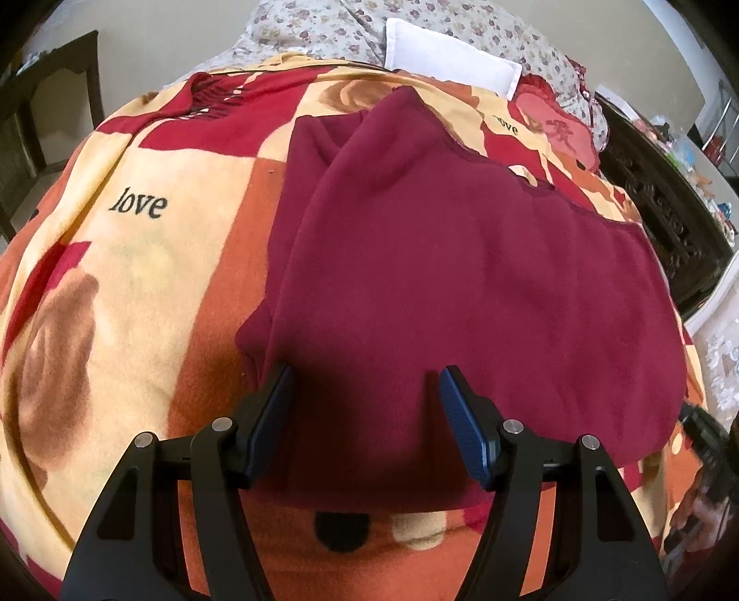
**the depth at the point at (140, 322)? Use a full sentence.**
From the lens, the point at (140, 322) is about 11.4 centimetres away.

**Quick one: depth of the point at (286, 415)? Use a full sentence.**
The point at (286, 415) appears at a camera distance of 9.9 centimetres.

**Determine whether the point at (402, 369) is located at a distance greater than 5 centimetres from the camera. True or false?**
true

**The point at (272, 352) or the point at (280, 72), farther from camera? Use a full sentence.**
Depth comparison of the point at (272, 352) and the point at (280, 72): the farther is the point at (280, 72).

